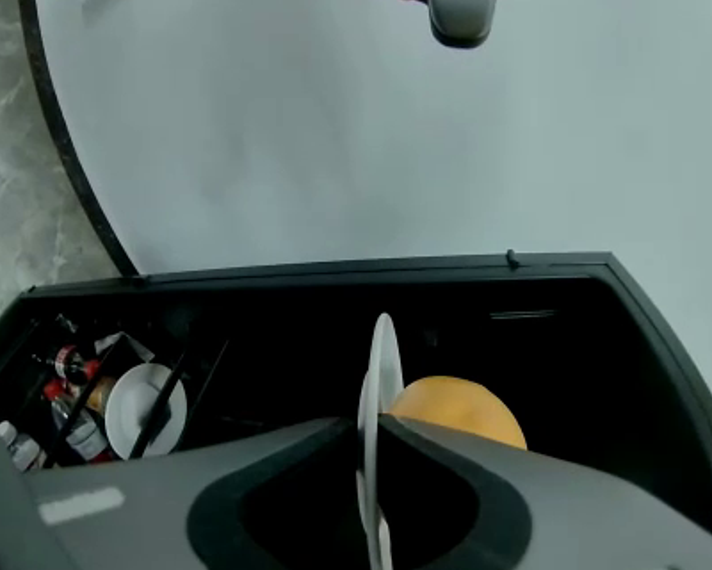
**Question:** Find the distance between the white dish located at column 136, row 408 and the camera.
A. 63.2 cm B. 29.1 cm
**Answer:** B

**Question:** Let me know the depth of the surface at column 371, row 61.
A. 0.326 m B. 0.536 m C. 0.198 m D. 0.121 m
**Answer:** A

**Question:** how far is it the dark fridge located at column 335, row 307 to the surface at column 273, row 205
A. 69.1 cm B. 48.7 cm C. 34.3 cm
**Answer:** C

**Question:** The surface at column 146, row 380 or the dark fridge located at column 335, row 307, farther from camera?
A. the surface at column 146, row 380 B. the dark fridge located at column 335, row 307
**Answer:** A

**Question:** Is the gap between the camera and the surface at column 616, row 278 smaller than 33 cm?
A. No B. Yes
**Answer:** B

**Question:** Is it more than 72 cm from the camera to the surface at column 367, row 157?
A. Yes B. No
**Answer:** B

